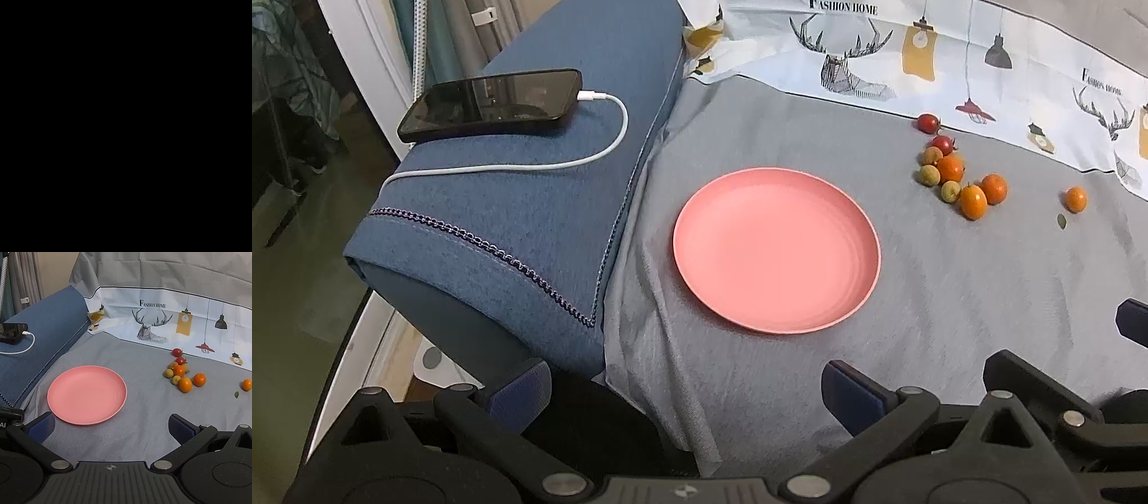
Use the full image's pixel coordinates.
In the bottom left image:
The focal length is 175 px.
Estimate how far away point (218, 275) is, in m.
0.552
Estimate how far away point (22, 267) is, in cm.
78.9
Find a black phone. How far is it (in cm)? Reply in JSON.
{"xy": [4, 332], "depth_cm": 38.2}
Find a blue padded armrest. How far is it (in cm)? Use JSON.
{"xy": [32, 357], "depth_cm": 42.8}
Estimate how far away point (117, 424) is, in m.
0.385
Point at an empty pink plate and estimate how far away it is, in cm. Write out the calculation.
Pixel: (87, 395)
Endpoints: (47, 403), (126, 387)
Span in the image = √((126 − 47)² + (403 − 387)²) = 81 px
Actual span ≈ 20.0 cm
Distance from the camera = focal length × actual span / span in the image = 175 × 20.0 / 81 = 43.2 cm
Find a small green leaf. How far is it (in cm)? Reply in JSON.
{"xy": [236, 395], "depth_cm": 42.6}
